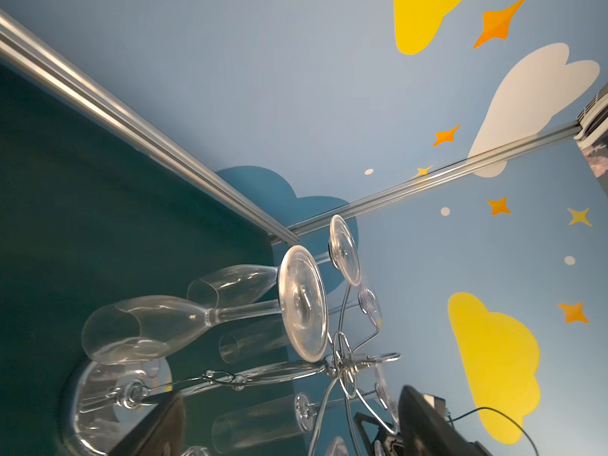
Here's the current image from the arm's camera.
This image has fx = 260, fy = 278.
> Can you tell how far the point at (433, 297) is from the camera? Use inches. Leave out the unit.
30.1
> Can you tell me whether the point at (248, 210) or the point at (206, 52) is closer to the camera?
point at (206, 52)
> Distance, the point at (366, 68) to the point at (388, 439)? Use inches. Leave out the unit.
23.6
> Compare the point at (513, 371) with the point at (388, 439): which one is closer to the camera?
point at (388, 439)
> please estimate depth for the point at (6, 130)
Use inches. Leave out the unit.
12.1
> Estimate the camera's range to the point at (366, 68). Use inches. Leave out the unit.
18.1
